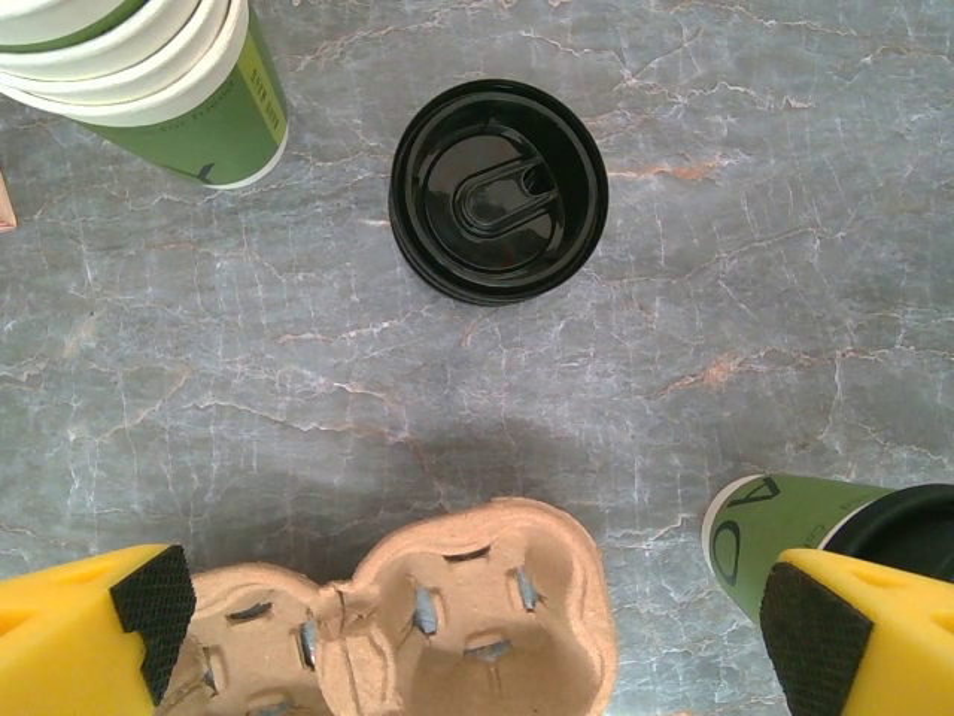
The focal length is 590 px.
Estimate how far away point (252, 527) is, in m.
0.28
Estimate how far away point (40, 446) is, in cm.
27.1
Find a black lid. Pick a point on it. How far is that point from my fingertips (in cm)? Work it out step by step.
Where the fingertips would meet: pixel (477, 576), depth ≈ 9.4 cm
Black lid: pixel (498, 178), depth ≈ 25.3 cm
Ahead = object depth − fingertip depth = 25.3 − 9.4 = 15.9 cm
Right of the fingertips ≈ 1.1 cm
Down from the fingertips ≈ -11.3 cm
Total distance = √(ahead² + right² + down²) = √(15.9² + 1.1² + (-11.3)²) = 19.5 cm
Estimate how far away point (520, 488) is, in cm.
28.1
